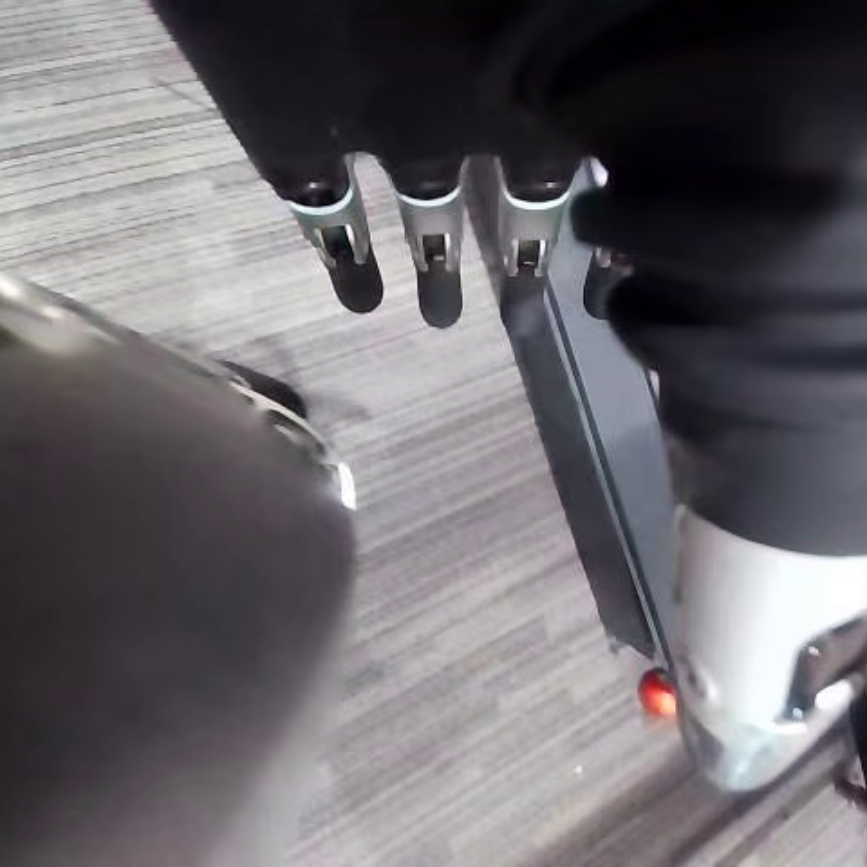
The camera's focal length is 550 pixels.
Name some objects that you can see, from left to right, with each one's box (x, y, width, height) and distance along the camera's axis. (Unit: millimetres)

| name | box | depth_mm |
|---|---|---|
| gray metal beam | [468, 157, 208, 508] | 540 |
| red ball | [638, 668, 41, 51] | 699 |

